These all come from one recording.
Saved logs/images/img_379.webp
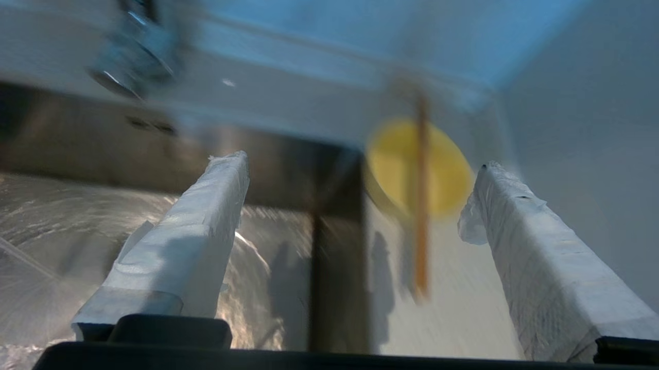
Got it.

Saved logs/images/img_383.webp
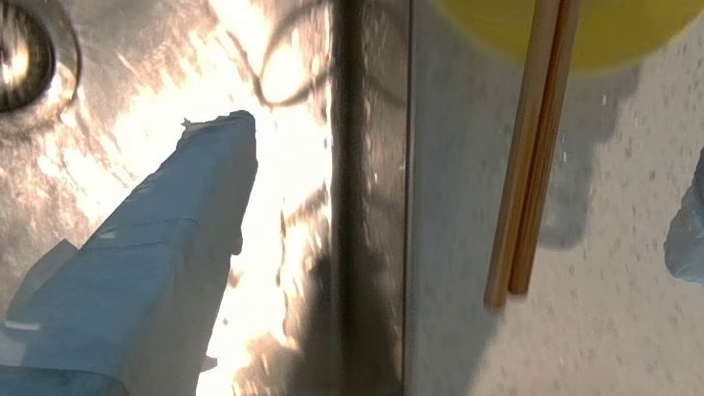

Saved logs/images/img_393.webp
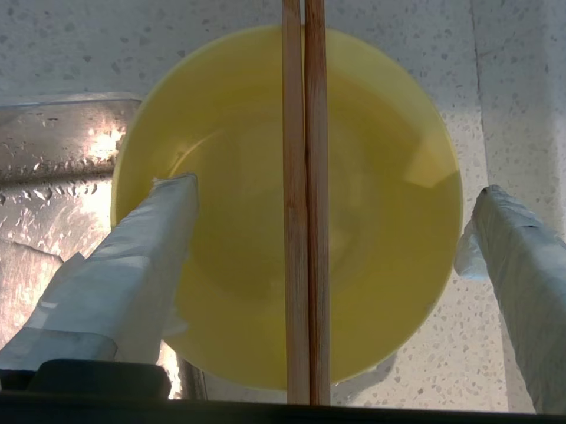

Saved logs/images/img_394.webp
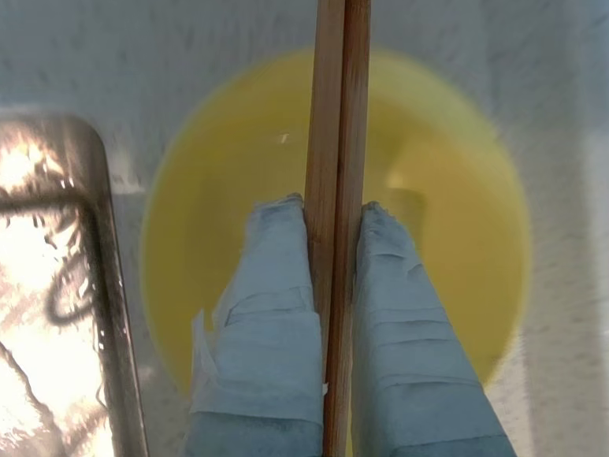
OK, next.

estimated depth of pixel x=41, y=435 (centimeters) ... 35
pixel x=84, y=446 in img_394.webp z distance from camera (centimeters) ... 36
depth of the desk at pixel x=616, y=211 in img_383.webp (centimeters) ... 26
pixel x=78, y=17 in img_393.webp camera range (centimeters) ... 17
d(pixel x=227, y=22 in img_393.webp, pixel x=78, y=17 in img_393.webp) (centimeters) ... 7
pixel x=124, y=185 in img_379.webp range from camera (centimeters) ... 50
